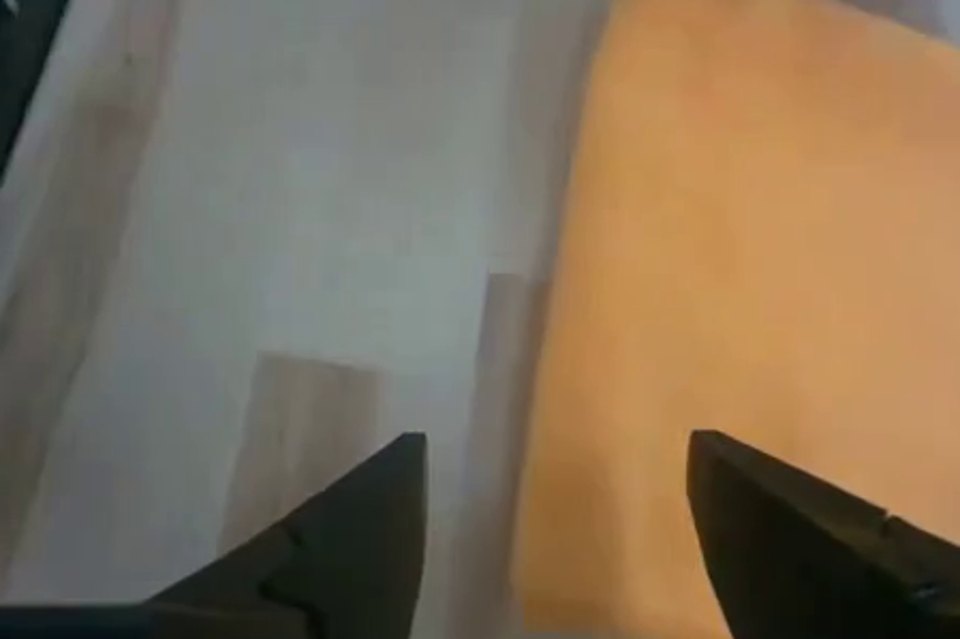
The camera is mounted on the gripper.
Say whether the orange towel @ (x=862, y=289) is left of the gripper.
No.
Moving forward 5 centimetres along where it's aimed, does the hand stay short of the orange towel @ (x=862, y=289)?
Yes.
